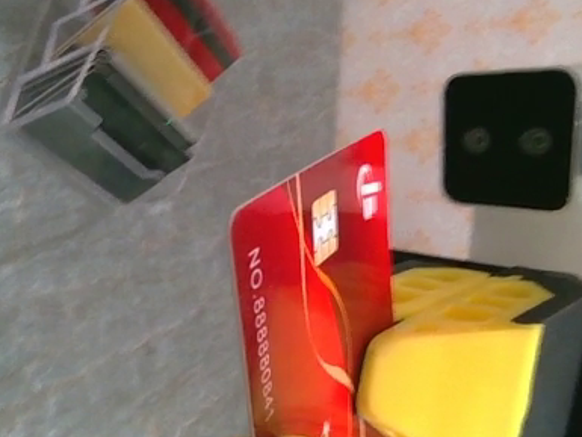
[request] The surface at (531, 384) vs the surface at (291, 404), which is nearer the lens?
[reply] surface at (291, 404)
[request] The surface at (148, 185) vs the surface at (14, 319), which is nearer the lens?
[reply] surface at (14, 319)
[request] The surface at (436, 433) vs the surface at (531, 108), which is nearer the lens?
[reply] surface at (436, 433)
